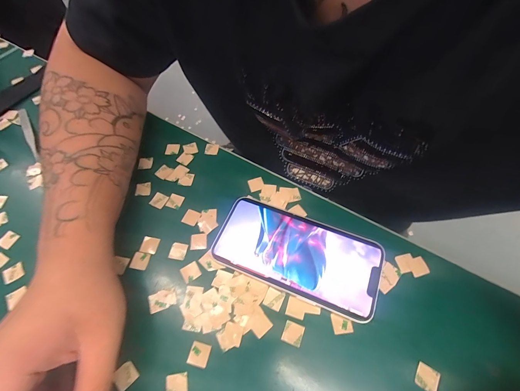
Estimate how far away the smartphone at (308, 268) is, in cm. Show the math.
Edge pixels: (224, 220), (379, 288)
Real size parallel to the image plane ≈ 15.3 cm
Size in pixels = √((379 - 224)² + (288 - 220)²) = 169 px
Focal length ≈ 260 px
Distance from the camera = focal length × real size / size in pixels = 260 × 15.3 / 169 = 23.5 cm
